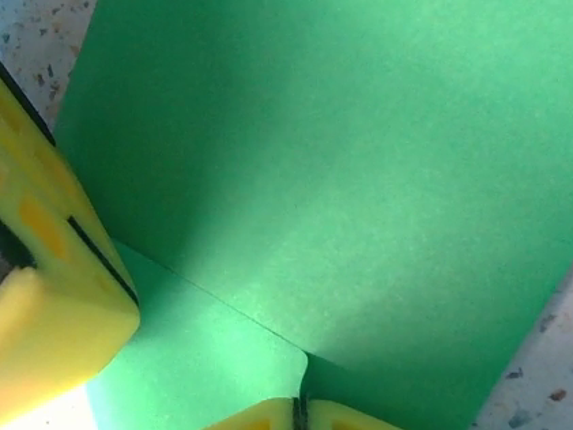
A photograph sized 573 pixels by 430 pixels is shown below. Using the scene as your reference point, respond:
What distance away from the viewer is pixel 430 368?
85 mm

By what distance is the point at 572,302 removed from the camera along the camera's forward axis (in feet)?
0.254

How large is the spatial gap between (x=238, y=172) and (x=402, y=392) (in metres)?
0.047

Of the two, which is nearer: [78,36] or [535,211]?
[535,211]

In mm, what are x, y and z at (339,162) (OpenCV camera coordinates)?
(9, -9, 89)

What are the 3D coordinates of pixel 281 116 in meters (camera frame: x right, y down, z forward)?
(-0.001, -0.017, 0.092)

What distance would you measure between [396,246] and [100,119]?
0.206 ft

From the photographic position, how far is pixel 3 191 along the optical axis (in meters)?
0.064

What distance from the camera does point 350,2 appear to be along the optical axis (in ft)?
0.285

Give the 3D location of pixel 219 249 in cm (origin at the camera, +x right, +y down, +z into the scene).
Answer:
(-1.2, 0.6, 9.8)

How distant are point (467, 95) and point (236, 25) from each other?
42 mm

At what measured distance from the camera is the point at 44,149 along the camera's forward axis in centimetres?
9.5

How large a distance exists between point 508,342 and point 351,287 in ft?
0.085

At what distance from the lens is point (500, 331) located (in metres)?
0.081

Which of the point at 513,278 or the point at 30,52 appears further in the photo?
the point at 30,52

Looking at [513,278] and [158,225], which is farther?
[158,225]

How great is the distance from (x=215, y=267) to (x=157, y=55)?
0.134 feet

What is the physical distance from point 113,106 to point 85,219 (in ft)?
0.080

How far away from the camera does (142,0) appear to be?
10.1cm

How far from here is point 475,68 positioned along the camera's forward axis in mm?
80

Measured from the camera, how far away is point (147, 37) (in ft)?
0.331
